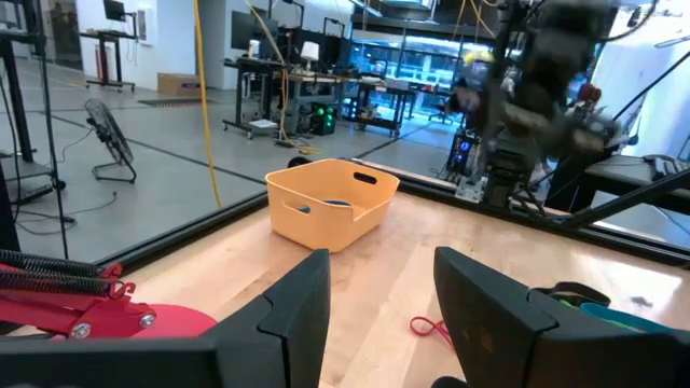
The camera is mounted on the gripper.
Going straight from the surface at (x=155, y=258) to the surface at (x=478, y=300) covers 39.9 centimeters.
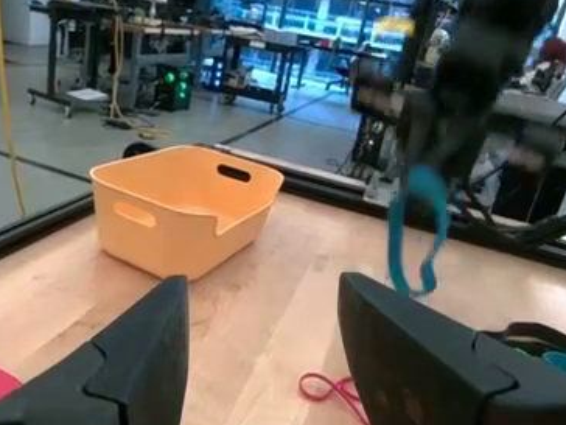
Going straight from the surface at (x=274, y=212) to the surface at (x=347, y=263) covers 14.4 centimeters.
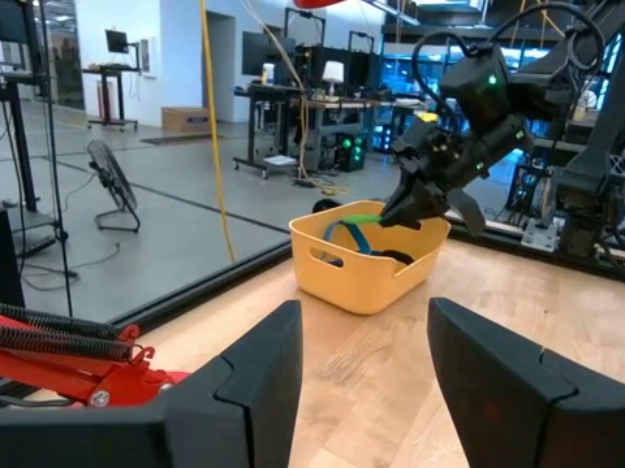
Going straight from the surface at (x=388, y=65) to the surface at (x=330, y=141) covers 108.1 centimeters.
